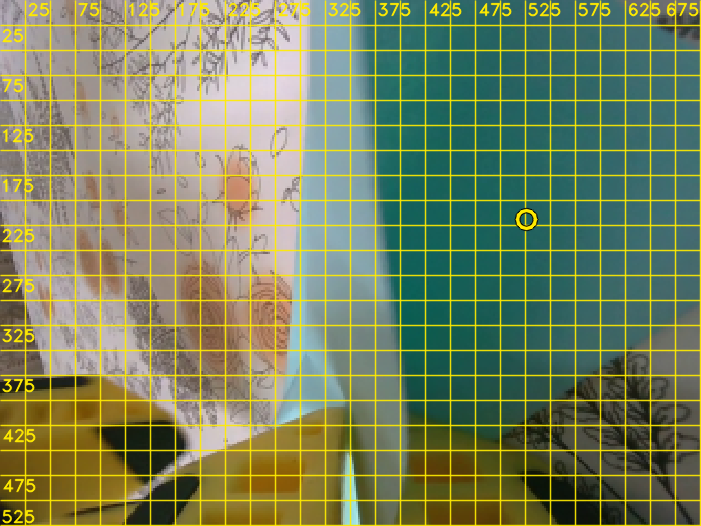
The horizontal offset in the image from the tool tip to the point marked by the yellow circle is 2.3 cm right.
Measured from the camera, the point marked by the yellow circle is 5.9 cm away.
